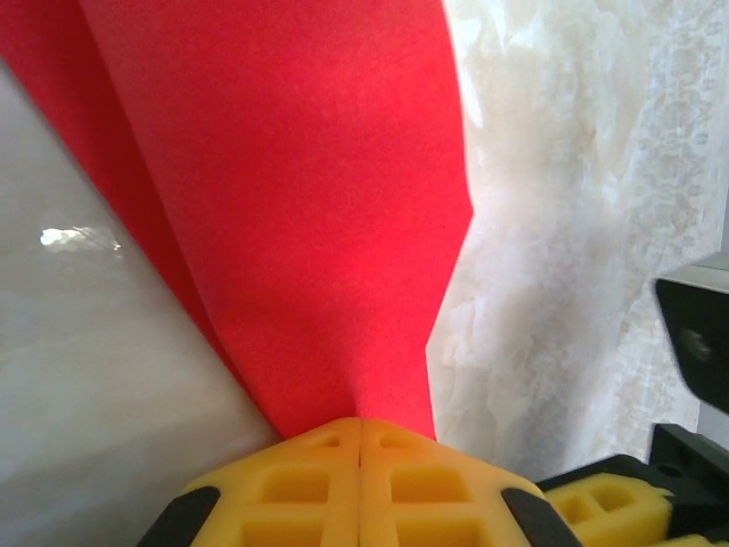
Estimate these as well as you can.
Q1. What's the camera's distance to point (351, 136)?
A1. 83 millimetres

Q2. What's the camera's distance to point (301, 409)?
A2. 83 millimetres

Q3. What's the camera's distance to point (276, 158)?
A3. 73 millimetres

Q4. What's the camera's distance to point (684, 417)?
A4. 402 millimetres

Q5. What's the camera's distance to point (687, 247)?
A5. 328 millimetres

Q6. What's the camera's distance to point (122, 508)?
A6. 66 millimetres

